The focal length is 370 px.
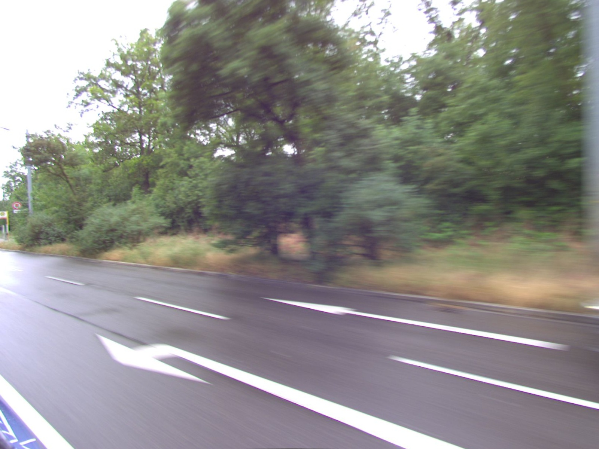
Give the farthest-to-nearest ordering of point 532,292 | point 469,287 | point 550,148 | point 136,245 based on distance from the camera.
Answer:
point 136,245 → point 550,148 → point 469,287 → point 532,292

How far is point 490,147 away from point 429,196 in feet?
20.0

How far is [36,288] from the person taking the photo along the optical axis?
9.42m

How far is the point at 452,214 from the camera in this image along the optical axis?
14377 millimetres

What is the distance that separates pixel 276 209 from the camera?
9.72 metres

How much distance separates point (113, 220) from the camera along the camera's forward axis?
16.9 metres

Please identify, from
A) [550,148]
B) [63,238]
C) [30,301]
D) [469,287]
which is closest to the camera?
[469,287]

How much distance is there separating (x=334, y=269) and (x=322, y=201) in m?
1.75

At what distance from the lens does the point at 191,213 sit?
76.8ft

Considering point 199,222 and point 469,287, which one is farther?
point 199,222

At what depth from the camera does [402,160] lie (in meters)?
15.5

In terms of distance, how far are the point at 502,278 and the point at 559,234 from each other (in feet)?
17.9

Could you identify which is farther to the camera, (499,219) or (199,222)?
(199,222)

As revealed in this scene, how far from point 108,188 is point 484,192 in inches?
1470

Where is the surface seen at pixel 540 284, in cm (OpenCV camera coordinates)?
(402, 98, 632)

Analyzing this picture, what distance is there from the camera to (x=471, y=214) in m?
14.0

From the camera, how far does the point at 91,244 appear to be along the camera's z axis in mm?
17260

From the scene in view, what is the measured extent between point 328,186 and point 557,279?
15.8 feet

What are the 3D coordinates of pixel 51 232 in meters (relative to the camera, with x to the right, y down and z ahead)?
(-15.53, 0.46, 23.17)

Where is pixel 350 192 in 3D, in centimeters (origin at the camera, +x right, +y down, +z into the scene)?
(129, -78, 955)

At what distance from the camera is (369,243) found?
922cm

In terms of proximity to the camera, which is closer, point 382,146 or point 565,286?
point 565,286

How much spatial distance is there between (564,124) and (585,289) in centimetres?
862
